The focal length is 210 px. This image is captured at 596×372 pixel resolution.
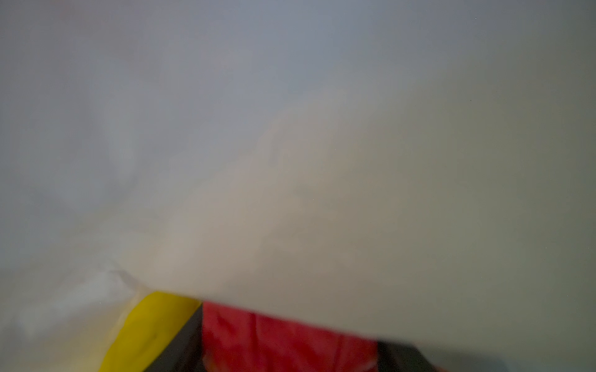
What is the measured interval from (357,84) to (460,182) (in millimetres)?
73

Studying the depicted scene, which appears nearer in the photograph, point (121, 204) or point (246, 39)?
point (246, 39)

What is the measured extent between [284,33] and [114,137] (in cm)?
20.5

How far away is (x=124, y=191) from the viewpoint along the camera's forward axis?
0.663 ft

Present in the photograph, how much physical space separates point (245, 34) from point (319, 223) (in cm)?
15.0

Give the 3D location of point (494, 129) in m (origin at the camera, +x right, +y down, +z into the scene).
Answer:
(0.094, -0.022, 0.096)

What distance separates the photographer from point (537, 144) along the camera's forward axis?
3.54 inches

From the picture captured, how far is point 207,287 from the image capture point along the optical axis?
0.149 metres

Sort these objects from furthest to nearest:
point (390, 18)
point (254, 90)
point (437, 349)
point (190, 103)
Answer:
1. point (190, 103)
2. point (254, 90)
3. point (390, 18)
4. point (437, 349)

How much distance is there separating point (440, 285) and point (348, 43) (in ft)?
0.442

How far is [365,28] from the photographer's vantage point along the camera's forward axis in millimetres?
128

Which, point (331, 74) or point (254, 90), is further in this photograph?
point (254, 90)

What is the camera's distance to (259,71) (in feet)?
0.513

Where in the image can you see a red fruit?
(274,331)

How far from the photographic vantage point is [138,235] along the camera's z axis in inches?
7.30

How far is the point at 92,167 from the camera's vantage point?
0.761 feet

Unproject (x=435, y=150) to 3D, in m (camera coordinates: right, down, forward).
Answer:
(0.072, -0.014, 0.105)

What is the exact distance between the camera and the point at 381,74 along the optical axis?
0.394 feet
